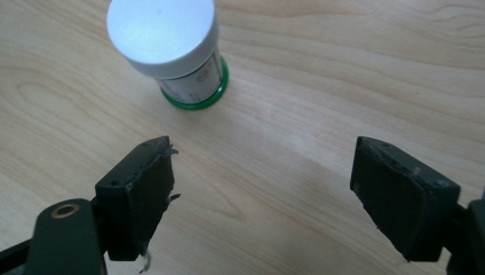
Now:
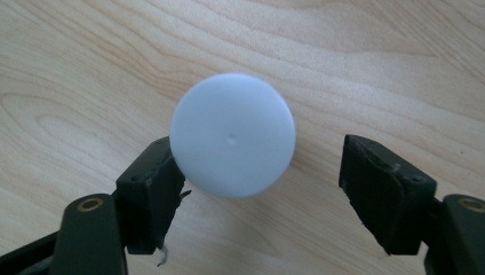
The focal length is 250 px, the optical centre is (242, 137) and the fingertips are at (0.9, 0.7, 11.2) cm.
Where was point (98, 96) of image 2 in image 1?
[75, 65]
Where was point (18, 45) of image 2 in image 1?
[19, 31]
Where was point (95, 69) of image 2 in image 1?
[76, 44]
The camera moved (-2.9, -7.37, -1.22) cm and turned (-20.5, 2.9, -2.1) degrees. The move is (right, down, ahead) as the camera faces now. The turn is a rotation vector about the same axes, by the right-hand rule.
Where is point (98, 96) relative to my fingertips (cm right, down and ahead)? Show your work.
Match in image 1: (75, 65)
Lens distortion: small
Without the rotation = (75, 65) rotated by (20.5, -2.9, 2.1) degrees = (24, -63)
Shift in y = -63 - 96 = -159 px
Pixels from centre = -63 - 137 = -200 px
Depth = (focal length * move down - pixels from centre * move ahead) / shift = (250 * (-7.37) - (-200) * (-1.22)) / (-159) = (-1842.5 - 244) / (-159) = -2086.5 / (-159) = 13.1 cm
Right of the camera = (x - centre x) * depth / focal length = (98 - 242) * 13.1 / 250 = -7.5 cm
Down from the camera = (y - centre y) * depth / focal length = (96 - 137) * 13.1 / 250 = -2.1 cm
Offset = (right, down, depth) - fingertips = (-7.5, -2.1, 13.1) - (0.9, 0.7, 11.2) = (-8.4, -2.8, 1.9) cm
Is that point where the fingertips would close? no
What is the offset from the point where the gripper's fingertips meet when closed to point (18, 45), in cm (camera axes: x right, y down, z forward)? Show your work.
Match in image 1: (19, 31)
Lens distortion: small
Without the rotation = (19, 31) rotated by (20.5, -2.9, 2.1) degrees = (-68, -125)
Shift in y = -125 - 45 = -170 px
Pixels from centre = -125 - 137 = -262 px
Depth = (focal length * move down - pixels from centre * move ahead) / shift = (250 * (-7.37) - (-262) * (-1.22)) / (-170) = (-1842.5 - 319.64) / (-170) = -2162.14 / (-170) = 12.7 cm
Right of the camera = (x - centre x) * depth / focal length = (18 - 242) * 12.7 / 250 = -11.4 cm
Down from the camera = (y - centre y) * depth / focal length = (45 - 137) * 12.7 / 250 = -4.7 cm
Offset = (right, down, depth) - fingertips = (-11.4, -4.7, 12.7) - (0.9, 0.7, 11.2) = (-12.3, -5.4, 1.5) cm
Is that point where the fingertips would close? no
